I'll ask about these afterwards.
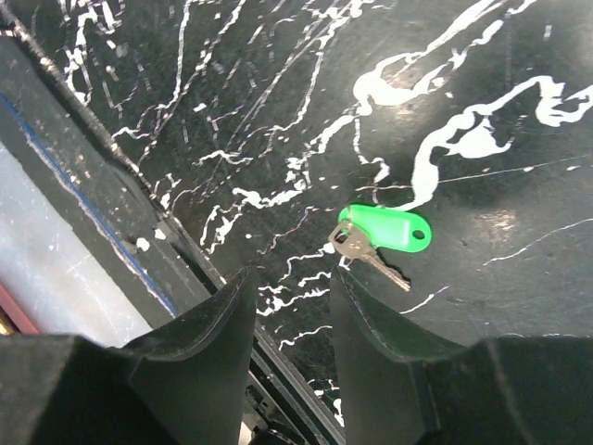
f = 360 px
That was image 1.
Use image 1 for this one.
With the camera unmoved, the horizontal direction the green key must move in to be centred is left.
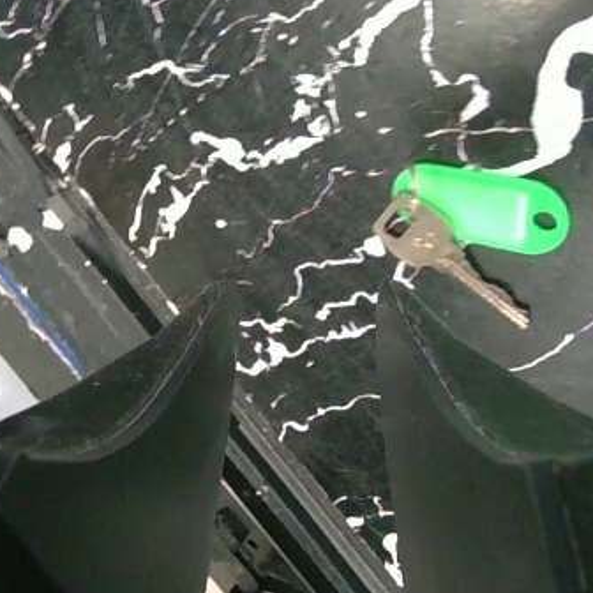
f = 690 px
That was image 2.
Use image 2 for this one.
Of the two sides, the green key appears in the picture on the right.
